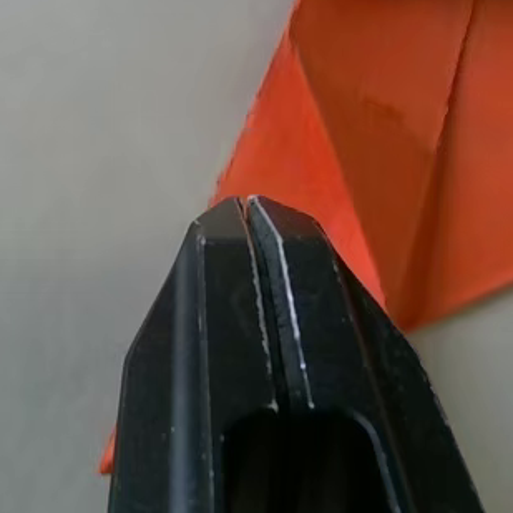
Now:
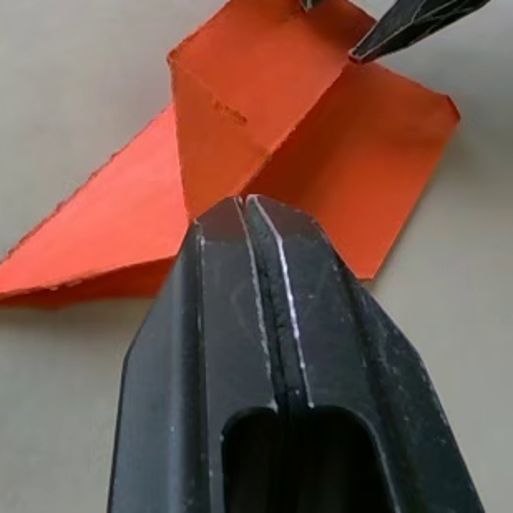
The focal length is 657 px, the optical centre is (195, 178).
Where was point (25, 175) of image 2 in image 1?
[118, 216]
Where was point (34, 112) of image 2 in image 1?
[98, 121]
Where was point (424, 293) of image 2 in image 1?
out of view
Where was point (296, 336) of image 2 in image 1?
on the gripper
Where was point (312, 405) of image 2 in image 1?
on the gripper
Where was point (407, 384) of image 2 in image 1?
on the gripper
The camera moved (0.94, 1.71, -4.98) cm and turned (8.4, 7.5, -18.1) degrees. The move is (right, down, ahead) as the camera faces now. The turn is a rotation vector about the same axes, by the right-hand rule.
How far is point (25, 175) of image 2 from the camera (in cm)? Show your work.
Match in image 1: (118, 216)
Lens distortion: small
Corrected for the turn = (118, 216) rotated by (-8.4, -7.5, 18.1) degrees = (4, 274)
Disparity in y = 274 − 175 = 99 px
Pixels from centre = 274 − 178 = 96 px
Depth = (focal length × move down − pixels from centre × move ahead) ÷ disparity = (657 × 1.71 − 96 × (-4.98)) ÷ 99 = (1123.47 − (-478.08)) ÷ 99 = 1601.55 ÷ 99 = 16.2 cm
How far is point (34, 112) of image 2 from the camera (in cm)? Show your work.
Match in image 1: (98, 121)
Lens distortion: small
Corrected for the turn = (98, 121) rotated by (-8.4, -7.5, 18.1) degrees = (18, 174)
Disparity in y = 174 − 112 = 62 px
Pixels from centre = 174 − 178 = -4 px
Depth = (focal length × move down − pixels from centre × move ahead) ÷ disparity = (657 × 1.71 − (-4) × (-4.98)) ÷ 62 = (1123.47 − 19.92) ÷ 62 = 1103.55 ÷ 62 = 17.8 cm
